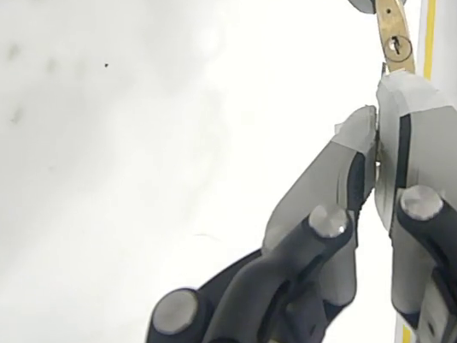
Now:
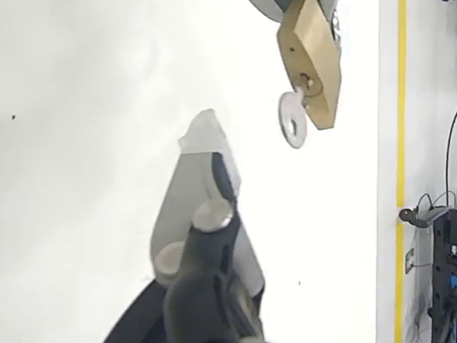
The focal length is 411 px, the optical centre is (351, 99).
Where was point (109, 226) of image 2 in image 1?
[173, 179]
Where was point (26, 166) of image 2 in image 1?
[110, 113]
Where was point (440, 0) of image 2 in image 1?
out of view
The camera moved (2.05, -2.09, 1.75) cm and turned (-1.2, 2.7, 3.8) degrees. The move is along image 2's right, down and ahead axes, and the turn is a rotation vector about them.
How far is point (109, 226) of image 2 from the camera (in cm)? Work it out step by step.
Match in image 1: (173, 179)
Lens distortion: too large to triangulate
Depth ~ 22.4 cm
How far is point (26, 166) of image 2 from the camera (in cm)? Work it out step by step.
Match in image 1: (110, 113)
Lens distortion: too large to triangulate
Depth ~ 18.8 cm
